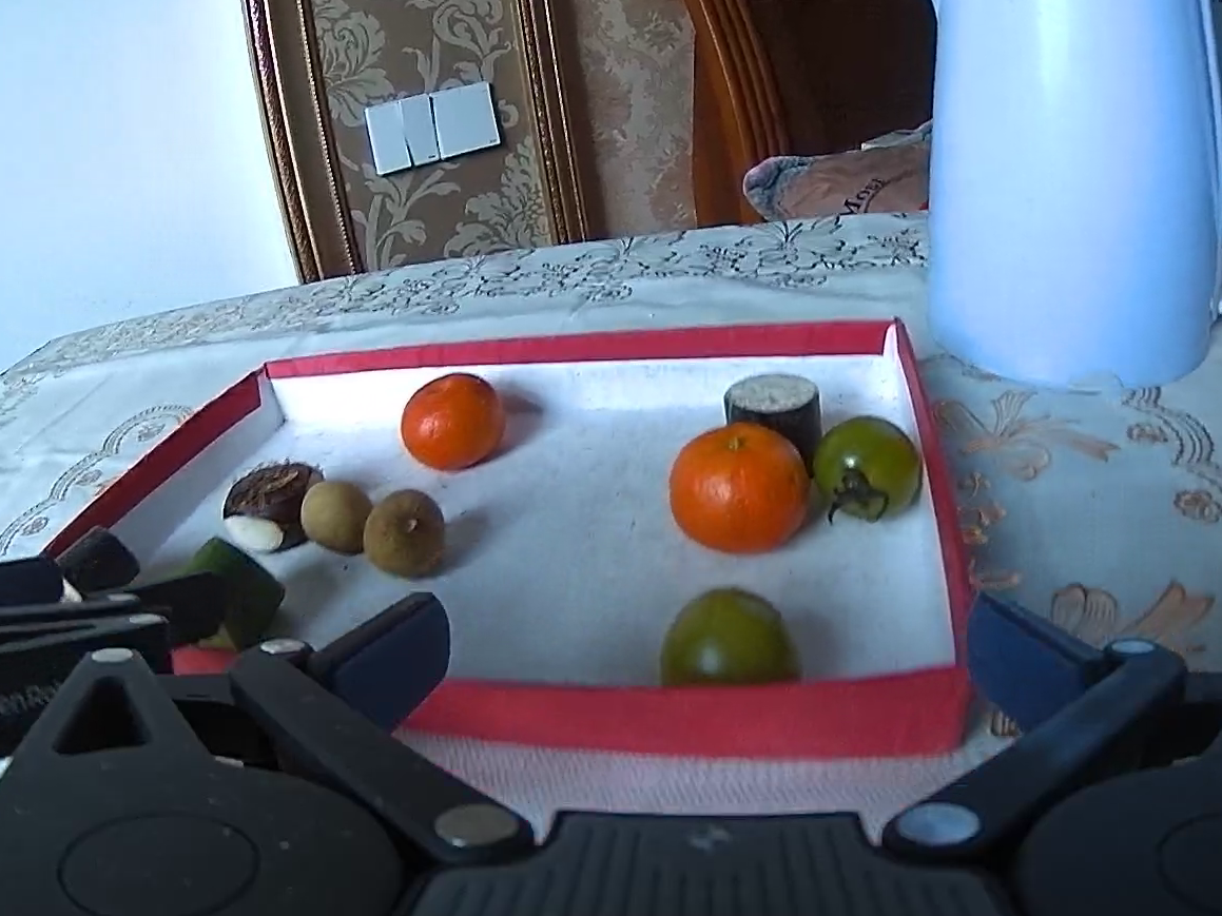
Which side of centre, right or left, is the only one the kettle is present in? Right
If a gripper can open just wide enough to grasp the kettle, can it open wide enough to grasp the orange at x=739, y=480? Yes
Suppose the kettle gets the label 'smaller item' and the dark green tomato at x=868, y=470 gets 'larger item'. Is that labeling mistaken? Yes
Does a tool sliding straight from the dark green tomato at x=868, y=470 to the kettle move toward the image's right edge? Yes
